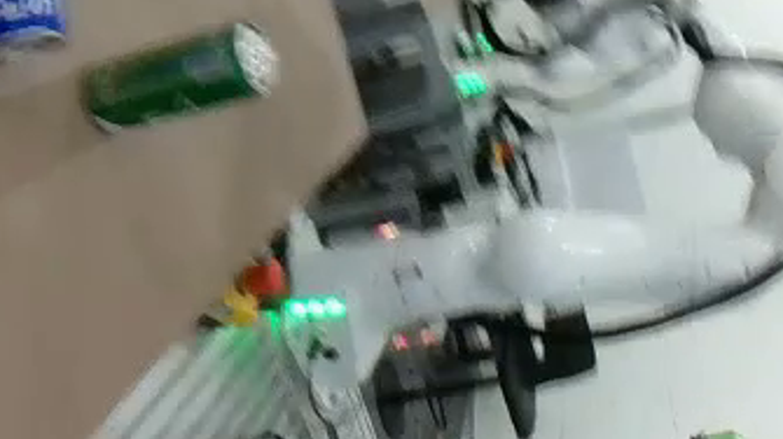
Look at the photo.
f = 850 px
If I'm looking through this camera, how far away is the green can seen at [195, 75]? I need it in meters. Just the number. 0.528
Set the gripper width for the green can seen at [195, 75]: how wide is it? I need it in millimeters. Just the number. 47
